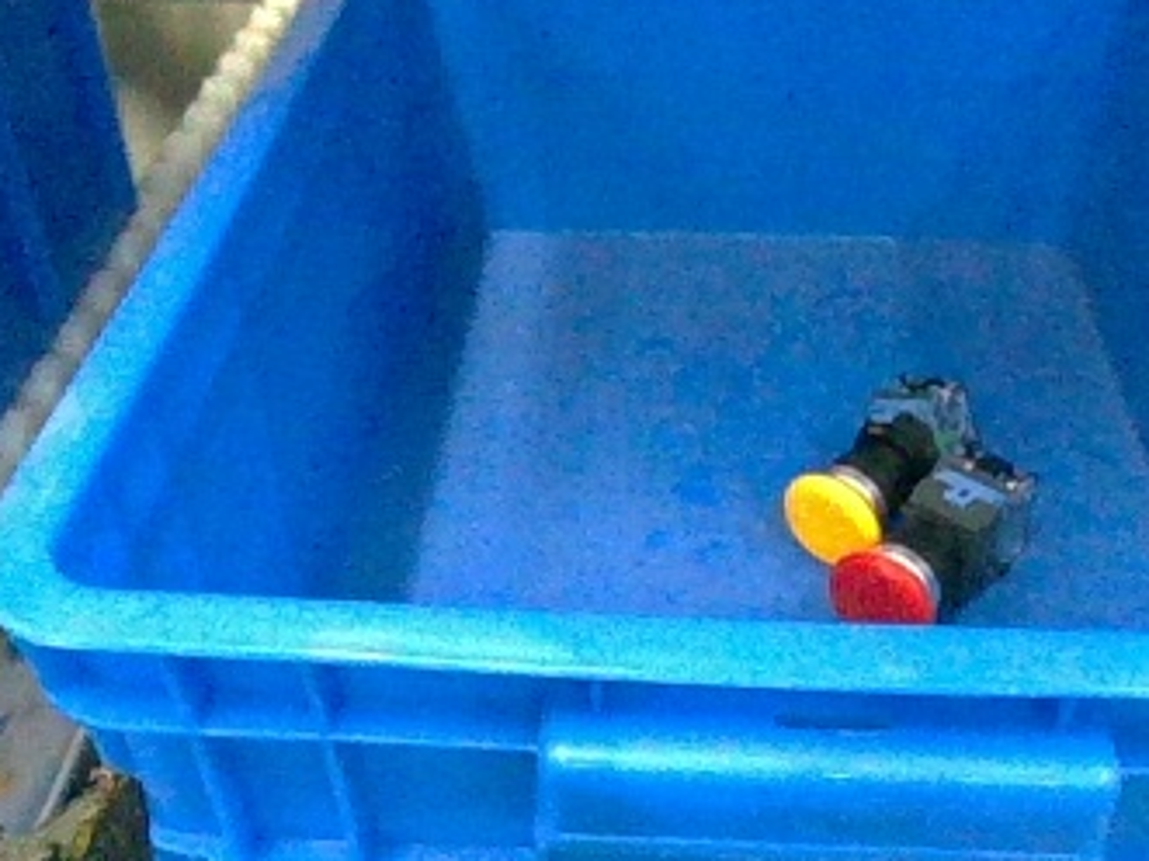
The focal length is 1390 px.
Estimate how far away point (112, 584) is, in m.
0.289
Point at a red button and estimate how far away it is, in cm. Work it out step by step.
Position in the image: (879, 584)
Edges: (831, 586), (932, 586)
Size in pixels = 932 − 831 = 101 px
True size ≈ 3.4 cm
Depth = focal length × true size / size in pixels = 1390 × 3.4 / 101 = 46.8 cm
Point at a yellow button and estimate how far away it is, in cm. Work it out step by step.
Position in the image: (831, 515)
Edges: (809, 472), (850, 553)
Size in pixels = √((850 − 809)² + (553 − 472)²) = 91 px
True size ≈ 3.2 cm
Depth = focal length × true size / size in pixels = 1390 × 3.2 / 91 = 48.9 cm
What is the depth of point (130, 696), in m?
0.263
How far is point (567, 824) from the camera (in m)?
0.257
